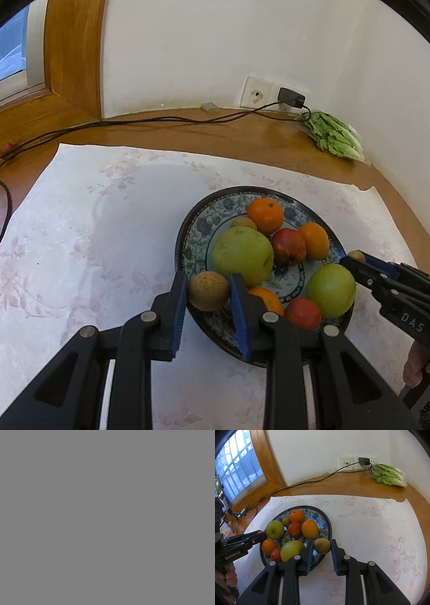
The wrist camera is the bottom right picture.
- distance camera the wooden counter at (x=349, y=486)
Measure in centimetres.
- 28.6 cm
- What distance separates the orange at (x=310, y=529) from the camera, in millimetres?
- 144 mm
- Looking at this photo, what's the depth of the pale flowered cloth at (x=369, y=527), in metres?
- 0.153 m
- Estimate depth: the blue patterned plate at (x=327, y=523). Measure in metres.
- 0.162 m
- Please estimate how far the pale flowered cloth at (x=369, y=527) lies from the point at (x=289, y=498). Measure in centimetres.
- 30.1 cm
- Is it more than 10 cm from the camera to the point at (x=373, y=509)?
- Yes
